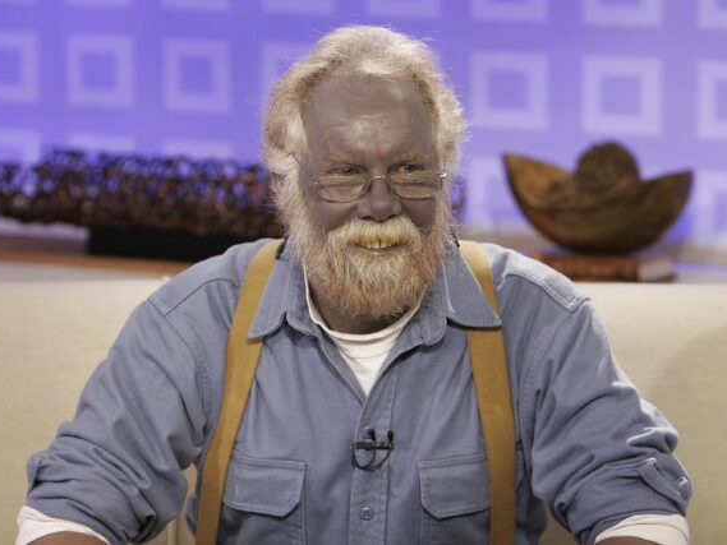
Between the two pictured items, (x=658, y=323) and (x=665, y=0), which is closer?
(x=658, y=323)

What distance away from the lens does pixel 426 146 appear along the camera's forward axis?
4320mm

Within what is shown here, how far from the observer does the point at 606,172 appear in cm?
787

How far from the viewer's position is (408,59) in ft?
14.5

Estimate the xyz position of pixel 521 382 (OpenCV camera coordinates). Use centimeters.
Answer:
(26, 18, 440)

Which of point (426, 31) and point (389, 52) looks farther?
point (426, 31)

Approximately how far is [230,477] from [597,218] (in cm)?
343

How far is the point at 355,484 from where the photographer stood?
4301mm

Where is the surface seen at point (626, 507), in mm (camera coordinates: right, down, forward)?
(389, 348, 4003)

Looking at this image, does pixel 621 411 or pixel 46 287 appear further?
pixel 46 287

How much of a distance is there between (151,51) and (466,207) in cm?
158

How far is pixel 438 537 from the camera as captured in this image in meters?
4.34

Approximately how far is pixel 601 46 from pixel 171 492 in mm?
5047

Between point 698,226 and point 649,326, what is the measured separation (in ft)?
12.7

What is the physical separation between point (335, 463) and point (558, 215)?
353cm

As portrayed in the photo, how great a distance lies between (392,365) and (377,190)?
13.2 inches

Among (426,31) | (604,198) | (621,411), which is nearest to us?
(621,411)

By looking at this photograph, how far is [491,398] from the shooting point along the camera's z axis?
4347 millimetres

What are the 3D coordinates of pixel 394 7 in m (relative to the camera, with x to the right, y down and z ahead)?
(0.11, -0.94, 9.55)

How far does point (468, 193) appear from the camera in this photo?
30.9 feet

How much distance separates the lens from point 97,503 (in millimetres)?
4013

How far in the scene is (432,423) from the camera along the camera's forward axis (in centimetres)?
434

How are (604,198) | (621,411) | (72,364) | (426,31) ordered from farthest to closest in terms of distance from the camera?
(426,31), (604,198), (72,364), (621,411)
